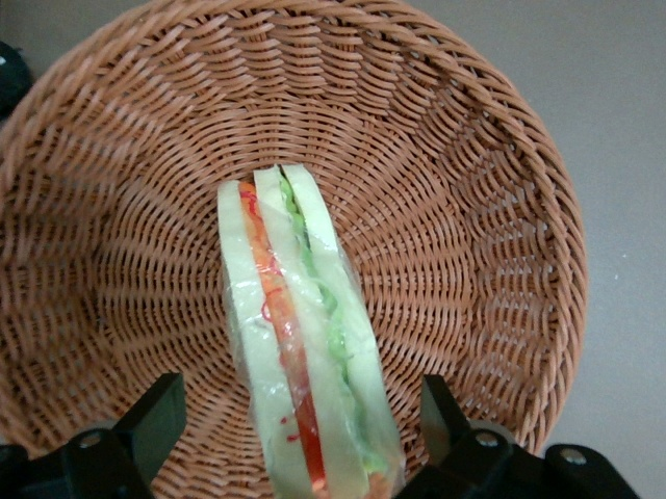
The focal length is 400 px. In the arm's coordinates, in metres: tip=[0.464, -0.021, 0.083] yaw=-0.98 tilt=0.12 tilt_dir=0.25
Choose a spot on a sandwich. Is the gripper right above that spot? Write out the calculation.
Sandwich: pixel (296, 343)
Going straight down, the gripper lands at: (305, 384)
Gap right in the image ≈ -0.003 m
Gap up in the image ≈ 0.021 m
Image right, in the arm's axes = (cos(yaw), sin(yaw)) = (cos(-0.98), sin(-0.98)) = (0.557, -0.830)
Image up, in the arm's axes = (-sin(yaw), cos(yaw)) = (0.830, 0.557)
Move = gap right × image right + gap up × image up = -0.003 × (0.557, -0.830) + 0.021 × (0.830, 0.557) = (0.016, 0.014) m
Target = tip + move = (0.464, -0.021) + (0.016, 0.014) = (0.480, -0.007) m
Distance to move = √(0.016² + 0.014²) = 0.021 m
Lined up (within 0.02 m)? 0.021 ≥ 0.02, so no
